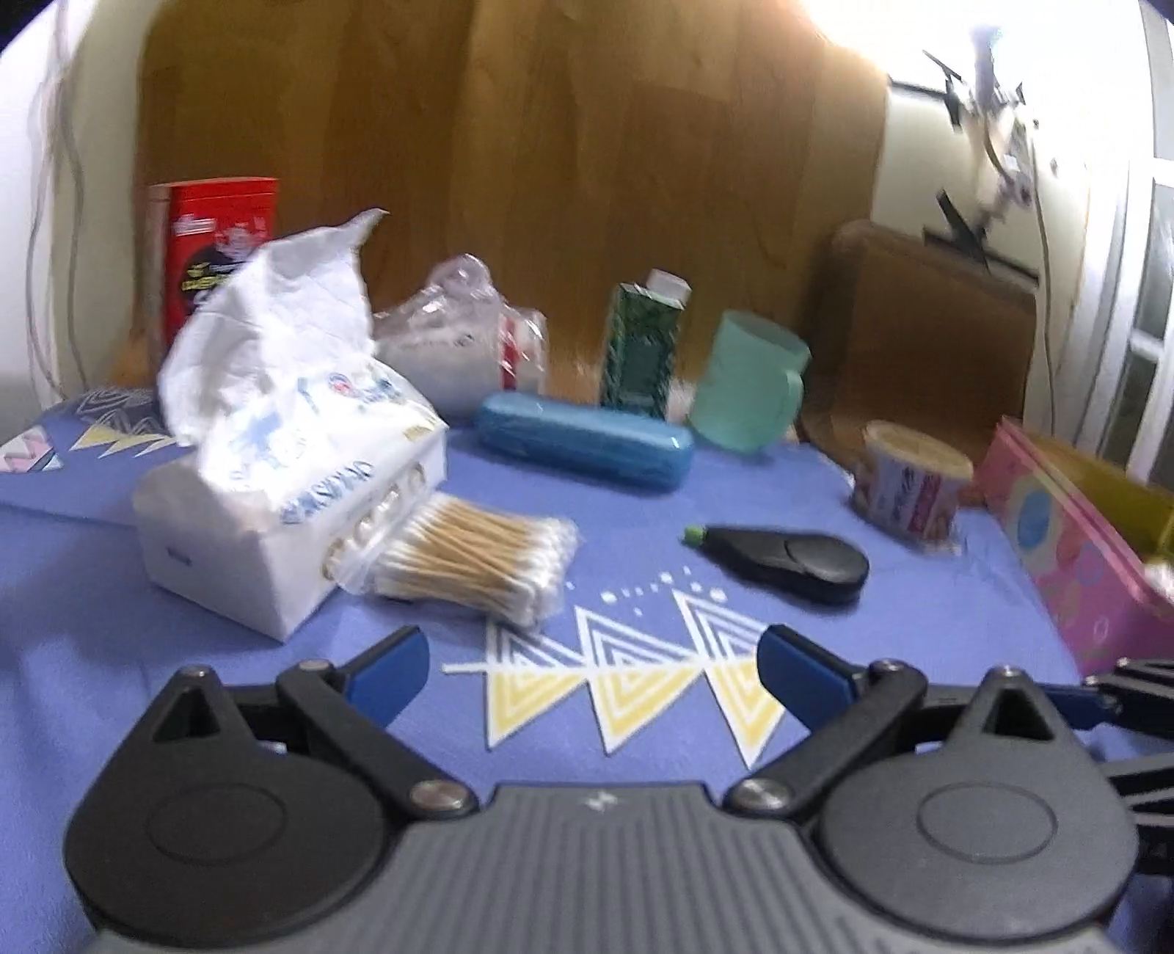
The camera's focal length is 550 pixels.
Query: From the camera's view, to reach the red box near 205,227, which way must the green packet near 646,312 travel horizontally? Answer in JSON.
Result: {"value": "left"}
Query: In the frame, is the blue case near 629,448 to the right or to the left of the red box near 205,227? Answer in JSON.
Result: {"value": "right"}
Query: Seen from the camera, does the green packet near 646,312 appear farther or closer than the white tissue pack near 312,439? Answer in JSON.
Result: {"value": "farther"}
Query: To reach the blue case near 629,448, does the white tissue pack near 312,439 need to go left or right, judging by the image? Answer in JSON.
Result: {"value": "right"}
